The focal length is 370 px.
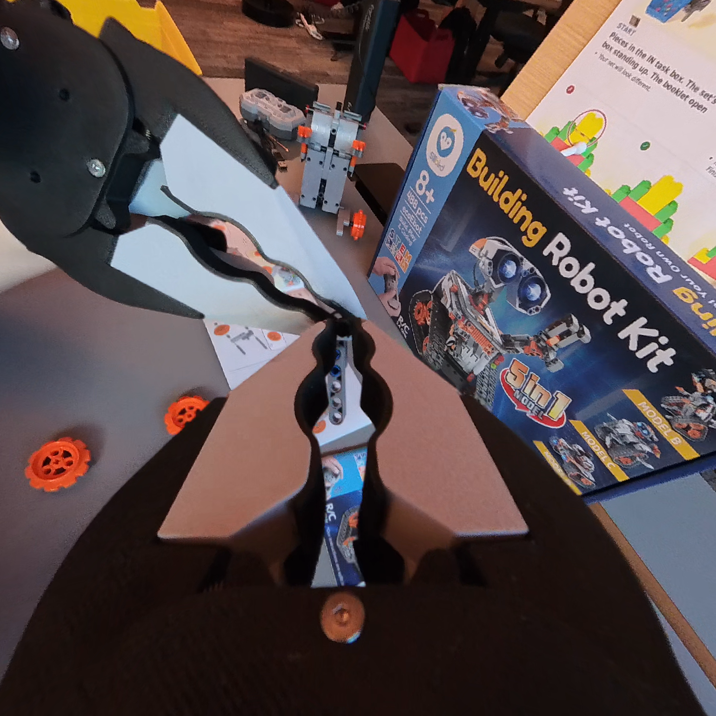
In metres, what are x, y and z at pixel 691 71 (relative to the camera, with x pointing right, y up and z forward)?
(0.248, 0.213, 0.284)

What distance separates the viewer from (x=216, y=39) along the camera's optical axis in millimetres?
2316

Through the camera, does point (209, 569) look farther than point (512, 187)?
No

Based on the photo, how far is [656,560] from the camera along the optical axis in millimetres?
377

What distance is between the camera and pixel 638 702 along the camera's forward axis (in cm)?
4.4

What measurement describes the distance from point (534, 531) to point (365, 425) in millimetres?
310

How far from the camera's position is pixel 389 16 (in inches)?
22.97

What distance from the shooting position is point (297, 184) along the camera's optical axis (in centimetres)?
55.7

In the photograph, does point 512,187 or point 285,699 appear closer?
point 285,699

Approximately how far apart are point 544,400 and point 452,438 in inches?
9.52

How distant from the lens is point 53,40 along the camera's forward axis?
118 mm

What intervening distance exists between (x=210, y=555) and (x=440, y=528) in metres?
0.039

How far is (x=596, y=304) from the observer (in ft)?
0.789

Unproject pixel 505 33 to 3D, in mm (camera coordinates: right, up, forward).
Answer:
(907, 2007, 2330)

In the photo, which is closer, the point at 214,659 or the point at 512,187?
the point at 214,659

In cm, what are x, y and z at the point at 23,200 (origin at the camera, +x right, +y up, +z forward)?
(-12.3, 5.8, 13.5)

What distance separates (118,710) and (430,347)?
377 mm

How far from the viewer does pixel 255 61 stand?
61.2cm

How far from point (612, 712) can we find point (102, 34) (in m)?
0.201

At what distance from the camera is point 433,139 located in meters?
0.324

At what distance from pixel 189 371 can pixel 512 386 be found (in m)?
0.293
